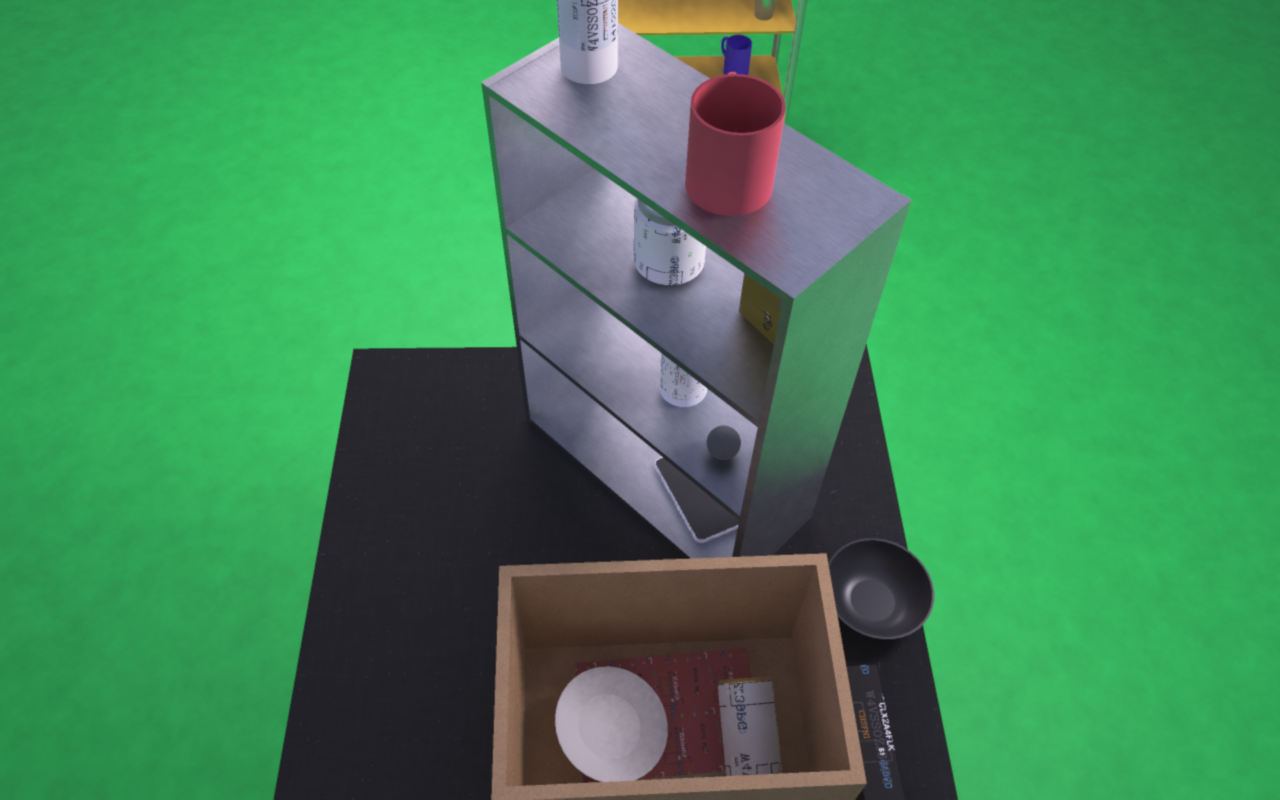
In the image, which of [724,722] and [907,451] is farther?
[907,451]

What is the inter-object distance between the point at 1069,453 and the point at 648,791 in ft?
5.721

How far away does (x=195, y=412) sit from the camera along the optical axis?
2439 mm

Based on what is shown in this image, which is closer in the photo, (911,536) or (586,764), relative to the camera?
(586,764)

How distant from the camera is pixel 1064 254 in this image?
2792mm

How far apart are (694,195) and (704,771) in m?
0.698

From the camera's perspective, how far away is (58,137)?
3006mm

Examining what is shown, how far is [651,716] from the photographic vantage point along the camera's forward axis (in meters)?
1.249

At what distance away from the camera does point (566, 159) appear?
121.4 cm

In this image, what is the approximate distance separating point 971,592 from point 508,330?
1.284m

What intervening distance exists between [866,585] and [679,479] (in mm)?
301

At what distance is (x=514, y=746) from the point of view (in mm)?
1128

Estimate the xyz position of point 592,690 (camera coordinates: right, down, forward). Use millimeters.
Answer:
(-59, 359, 1248)

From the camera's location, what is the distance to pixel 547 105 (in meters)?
1.027

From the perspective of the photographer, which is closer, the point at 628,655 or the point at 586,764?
the point at 586,764

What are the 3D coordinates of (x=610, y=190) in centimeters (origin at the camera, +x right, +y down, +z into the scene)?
(-3.6, -25.9, 124.7)

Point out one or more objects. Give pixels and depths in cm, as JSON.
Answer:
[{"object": "ball", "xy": [723, 442], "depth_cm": 122.7}, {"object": "can", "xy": [749, 726], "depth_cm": 117.8}]

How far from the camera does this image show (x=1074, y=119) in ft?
10.268
